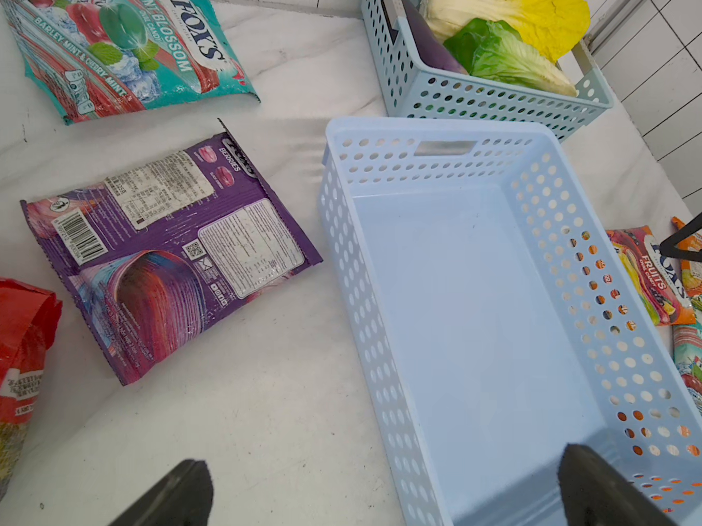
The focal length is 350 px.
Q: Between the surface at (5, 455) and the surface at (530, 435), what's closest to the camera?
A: The surface at (5, 455)
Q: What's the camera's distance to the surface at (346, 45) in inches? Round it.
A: Around 17 inches
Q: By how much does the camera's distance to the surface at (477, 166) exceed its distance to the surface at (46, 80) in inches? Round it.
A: Around 3 inches
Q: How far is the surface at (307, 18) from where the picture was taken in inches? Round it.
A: Around 17 inches
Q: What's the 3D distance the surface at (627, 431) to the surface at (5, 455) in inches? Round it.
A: Around 18 inches
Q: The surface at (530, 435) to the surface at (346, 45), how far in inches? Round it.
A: Around 17 inches
